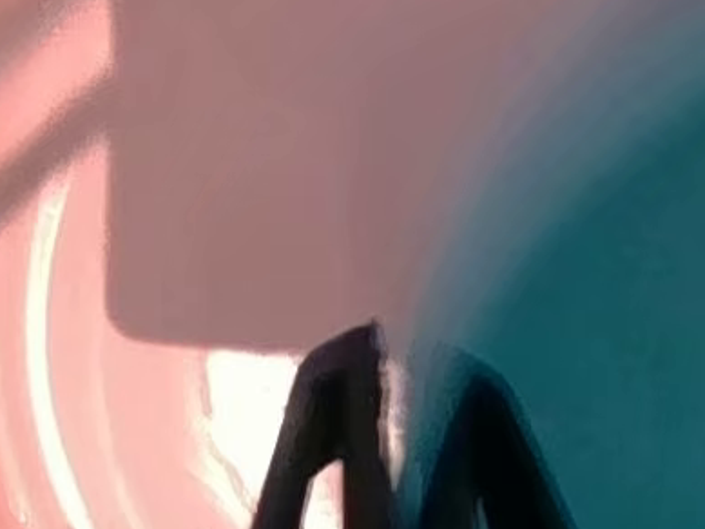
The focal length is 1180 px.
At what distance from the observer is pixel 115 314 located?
0.155 metres

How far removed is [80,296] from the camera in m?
0.154

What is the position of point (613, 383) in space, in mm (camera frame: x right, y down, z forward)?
(34, 16, 158)

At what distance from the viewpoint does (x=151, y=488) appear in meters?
0.158

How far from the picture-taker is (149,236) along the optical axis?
154 mm

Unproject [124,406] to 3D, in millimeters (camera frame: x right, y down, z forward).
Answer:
(-30, 19, 157)

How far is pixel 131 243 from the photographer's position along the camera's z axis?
0.506ft

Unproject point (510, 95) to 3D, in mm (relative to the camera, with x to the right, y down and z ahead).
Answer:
(19, -20, 153)

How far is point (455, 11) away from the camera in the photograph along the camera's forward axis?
152mm

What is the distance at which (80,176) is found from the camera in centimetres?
15.2

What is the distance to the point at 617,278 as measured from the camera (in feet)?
0.512

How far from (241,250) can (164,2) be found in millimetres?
32

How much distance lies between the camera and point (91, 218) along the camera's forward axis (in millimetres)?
153
